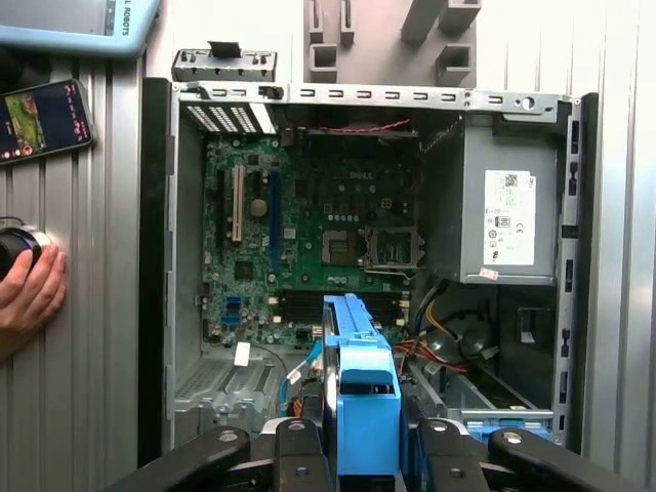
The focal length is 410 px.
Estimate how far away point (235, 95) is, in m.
0.313
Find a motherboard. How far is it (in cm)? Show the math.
Position in the image: (311, 219)
Opposite edges: (204, 239), (421, 242)
Apparent size = √((421 - 204)² + (242 - 239)²) = 217 px
Physical size ≈ 24.8 cm
Distance from the camera = focal length · physical size / apparent size = 410 · 24.8 / 217 = 46.9 cm
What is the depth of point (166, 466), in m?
0.092
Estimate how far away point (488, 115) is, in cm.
32.8
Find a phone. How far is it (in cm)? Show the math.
Position in the image: (44, 118)
Opposite edges: (34, 88), (48, 154)
Apparent size = √((48 - 34)² + (154 - 88)²) = 67 px
Physical size ≈ 7.7 cm
Distance from the camera = focal length · physical size / apparent size = 410 · 7.7 / 67 = 47.1 cm
